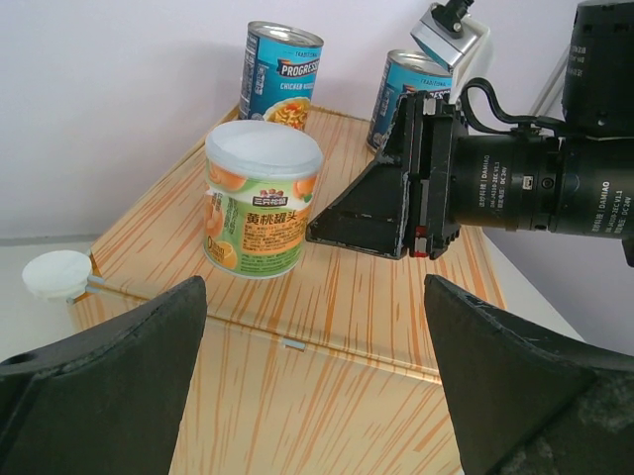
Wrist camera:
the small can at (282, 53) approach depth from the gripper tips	33 cm.
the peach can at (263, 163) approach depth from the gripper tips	10 cm.
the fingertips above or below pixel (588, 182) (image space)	Below.
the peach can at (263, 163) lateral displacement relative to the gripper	Left by 3 cm.
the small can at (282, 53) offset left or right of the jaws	Left by 3 cm.
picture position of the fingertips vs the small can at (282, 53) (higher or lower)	Lower.
